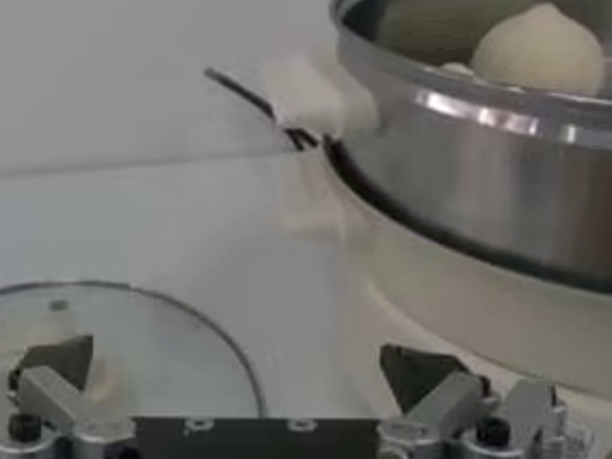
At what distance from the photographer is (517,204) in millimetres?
280

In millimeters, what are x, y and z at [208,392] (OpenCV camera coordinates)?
(-59, 96, 425)

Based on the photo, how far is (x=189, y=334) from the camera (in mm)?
470

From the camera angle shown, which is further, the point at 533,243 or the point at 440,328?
the point at 440,328

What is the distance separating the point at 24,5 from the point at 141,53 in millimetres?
109

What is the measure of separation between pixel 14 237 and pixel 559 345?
431mm

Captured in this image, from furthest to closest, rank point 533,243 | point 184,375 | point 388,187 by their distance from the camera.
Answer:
1. point 184,375
2. point 388,187
3. point 533,243

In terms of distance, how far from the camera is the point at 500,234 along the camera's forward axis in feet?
0.949

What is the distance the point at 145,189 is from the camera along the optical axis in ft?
2.074

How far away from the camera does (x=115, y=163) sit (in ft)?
2.193

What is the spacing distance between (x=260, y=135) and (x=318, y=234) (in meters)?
0.348

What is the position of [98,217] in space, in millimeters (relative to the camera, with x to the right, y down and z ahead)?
(-178, -10, 592)

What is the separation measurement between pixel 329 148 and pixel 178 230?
246 mm

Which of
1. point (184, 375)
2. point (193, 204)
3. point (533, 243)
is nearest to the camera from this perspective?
point (533, 243)

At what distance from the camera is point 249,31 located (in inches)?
24.73

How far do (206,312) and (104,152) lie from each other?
0.814 feet

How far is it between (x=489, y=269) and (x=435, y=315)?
0.158 feet

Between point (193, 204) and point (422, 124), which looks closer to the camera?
point (422, 124)

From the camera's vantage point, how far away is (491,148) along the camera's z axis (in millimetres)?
275

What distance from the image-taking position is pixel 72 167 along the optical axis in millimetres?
663

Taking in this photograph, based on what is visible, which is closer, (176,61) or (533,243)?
(533,243)

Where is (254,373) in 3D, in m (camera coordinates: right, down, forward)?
(-0.033, 0.088, 0.444)

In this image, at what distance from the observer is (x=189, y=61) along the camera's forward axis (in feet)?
2.073
